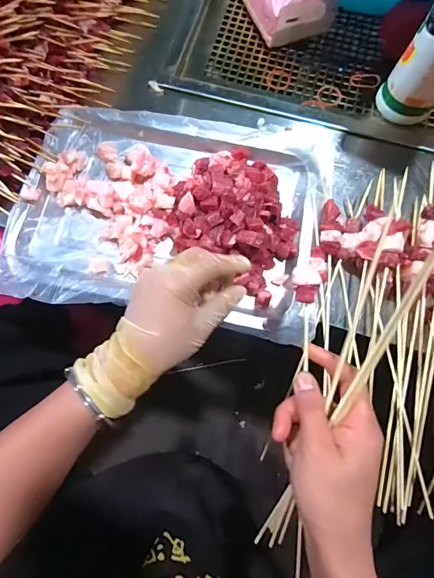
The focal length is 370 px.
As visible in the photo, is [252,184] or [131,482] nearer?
[252,184]

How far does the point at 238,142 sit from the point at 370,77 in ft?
0.701

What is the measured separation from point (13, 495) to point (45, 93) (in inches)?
15.83

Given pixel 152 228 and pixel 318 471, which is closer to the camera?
pixel 318 471

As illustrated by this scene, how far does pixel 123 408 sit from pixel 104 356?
0.042 m

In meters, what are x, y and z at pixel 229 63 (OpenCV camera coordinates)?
(0.016, -0.300, 0.462)

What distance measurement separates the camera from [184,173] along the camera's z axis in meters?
0.409

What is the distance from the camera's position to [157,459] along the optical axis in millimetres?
529

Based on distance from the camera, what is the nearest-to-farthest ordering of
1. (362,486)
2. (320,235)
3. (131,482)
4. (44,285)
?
(362,486)
(44,285)
(320,235)
(131,482)

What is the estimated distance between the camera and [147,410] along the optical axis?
961 millimetres

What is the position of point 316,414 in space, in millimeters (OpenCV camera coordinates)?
(70, 88, 284)

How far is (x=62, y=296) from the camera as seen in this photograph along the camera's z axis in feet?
1.156

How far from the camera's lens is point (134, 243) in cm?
37.3

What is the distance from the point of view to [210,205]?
0.356m

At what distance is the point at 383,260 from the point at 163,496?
398 millimetres

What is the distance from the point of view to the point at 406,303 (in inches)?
14.77

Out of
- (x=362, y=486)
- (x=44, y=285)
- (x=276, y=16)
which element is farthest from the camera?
(x=276, y=16)

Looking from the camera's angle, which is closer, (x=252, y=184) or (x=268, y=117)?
(x=252, y=184)

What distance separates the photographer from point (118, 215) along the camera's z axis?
0.383 metres

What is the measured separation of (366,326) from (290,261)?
9.6cm

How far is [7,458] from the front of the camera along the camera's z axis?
269 millimetres

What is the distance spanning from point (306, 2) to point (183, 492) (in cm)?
64.2

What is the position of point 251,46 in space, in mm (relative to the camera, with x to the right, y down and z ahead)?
(46, -326, 469)
